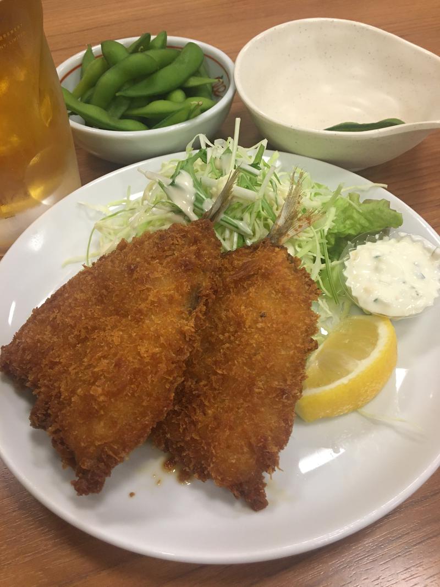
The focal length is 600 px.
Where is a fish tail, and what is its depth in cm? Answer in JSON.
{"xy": [292, 213], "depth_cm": 32.2}
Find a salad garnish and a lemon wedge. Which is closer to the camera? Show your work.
Salad garnish: at (249, 210), depth ≈ 34.4 cm
Lemon wedge: at (349, 367), depth ≈ 28.6 cm
Depths: 28.6 < 34.4
Closer: lemon wedge
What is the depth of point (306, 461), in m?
0.273
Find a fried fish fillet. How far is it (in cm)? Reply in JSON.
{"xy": [244, 373], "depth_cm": 28.0}
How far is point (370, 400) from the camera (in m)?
0.286
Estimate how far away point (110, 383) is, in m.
0.266
